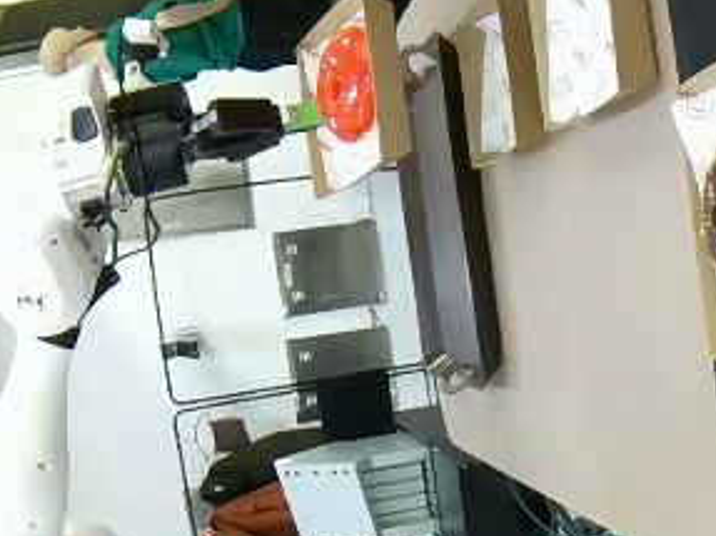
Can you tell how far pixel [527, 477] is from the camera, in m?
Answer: 0.895 m.
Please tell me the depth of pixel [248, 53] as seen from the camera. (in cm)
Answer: 287.0 cm.
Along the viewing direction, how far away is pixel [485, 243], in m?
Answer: 0.934 m.
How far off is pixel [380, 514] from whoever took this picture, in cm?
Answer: 211.1 cm.
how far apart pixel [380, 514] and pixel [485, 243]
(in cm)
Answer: 133.0 cm.
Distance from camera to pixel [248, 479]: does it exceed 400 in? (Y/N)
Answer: N.
